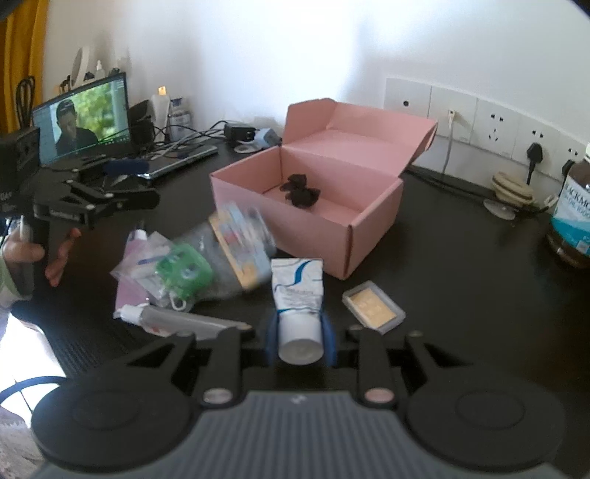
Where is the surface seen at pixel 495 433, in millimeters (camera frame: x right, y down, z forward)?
(40, 37, 34)

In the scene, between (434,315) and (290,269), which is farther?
(434,315)

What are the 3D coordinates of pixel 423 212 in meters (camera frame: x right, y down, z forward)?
(0.163, -0.049, 0.327)

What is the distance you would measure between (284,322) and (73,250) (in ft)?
1.111

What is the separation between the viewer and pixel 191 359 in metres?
0.079

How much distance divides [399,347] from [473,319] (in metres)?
0.160

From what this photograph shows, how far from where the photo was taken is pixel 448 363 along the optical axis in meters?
0.070

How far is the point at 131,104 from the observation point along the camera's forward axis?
2.637ft

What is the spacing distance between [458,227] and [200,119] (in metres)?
0.707

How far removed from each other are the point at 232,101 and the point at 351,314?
2.036 feet

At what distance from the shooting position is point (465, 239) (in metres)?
0.282

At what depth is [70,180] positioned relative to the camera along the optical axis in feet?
0.617

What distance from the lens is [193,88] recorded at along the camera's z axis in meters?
0.638

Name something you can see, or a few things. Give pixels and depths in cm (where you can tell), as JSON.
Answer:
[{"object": "green toy", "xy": [182, 271], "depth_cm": 21.6}, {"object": "lit monitor", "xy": [82, 126], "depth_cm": 52.2}, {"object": "small clear case", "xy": [374, 306]}, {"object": "white tube", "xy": [298, 298], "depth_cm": 12.8}, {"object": "pink box", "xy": [314, 217], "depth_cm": 20.8}, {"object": "blurred card", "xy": [240, 244], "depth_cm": 23.4}]

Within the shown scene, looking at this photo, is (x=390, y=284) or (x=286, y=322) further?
(x=390, y=284)

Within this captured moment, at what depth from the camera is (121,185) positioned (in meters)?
0.426

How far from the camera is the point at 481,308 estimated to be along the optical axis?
7.98 inches

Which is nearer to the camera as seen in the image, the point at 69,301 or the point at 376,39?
the point at 69,301
